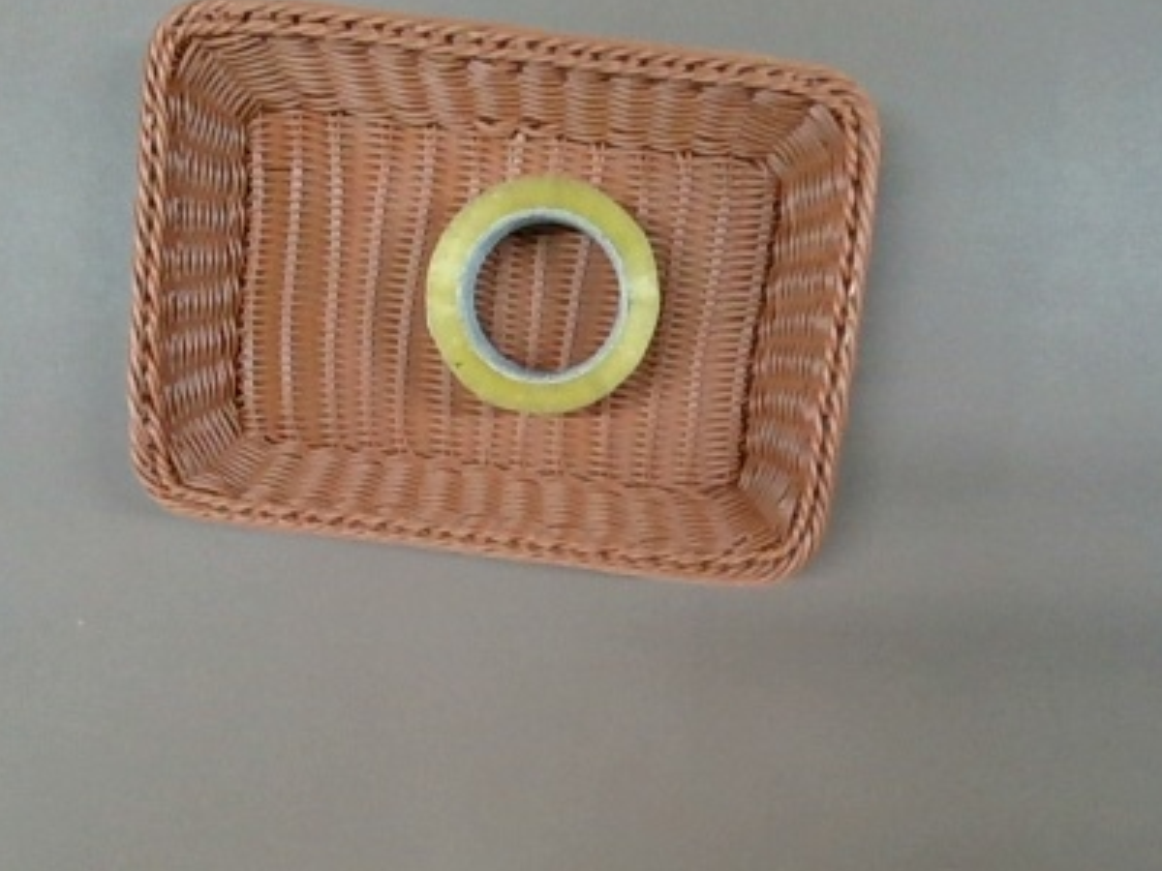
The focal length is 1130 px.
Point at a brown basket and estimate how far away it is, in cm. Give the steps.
Location: (321, 137)
Edge pixels: (136, 246), (854, 335)
Size in pixels = √((854 - 136)² + (335 - 246)²) = 723 px
Real size ≈ 34.3 cm
Depth = focal length × real size / size in pixels = 1130 × 34.3 / 723 = 53.6 cm
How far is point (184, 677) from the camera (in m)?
0.642
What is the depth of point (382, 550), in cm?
62.5
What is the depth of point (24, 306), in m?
0.606
